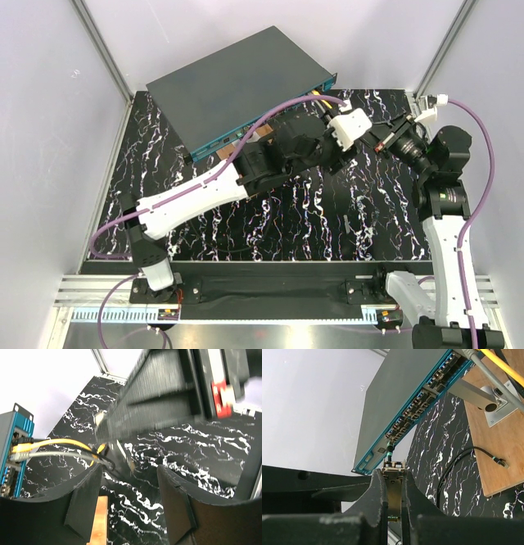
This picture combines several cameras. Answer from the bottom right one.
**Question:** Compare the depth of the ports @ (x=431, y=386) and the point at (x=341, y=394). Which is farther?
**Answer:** point at (x=341, y=394)

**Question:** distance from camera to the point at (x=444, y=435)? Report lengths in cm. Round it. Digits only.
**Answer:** 78

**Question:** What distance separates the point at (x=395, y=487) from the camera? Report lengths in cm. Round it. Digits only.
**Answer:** 13

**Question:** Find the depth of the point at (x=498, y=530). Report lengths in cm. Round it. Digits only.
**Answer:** 3

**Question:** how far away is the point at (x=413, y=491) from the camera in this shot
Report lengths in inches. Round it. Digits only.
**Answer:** 4

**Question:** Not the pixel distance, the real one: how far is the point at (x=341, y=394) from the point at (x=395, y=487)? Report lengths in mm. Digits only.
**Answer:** 834

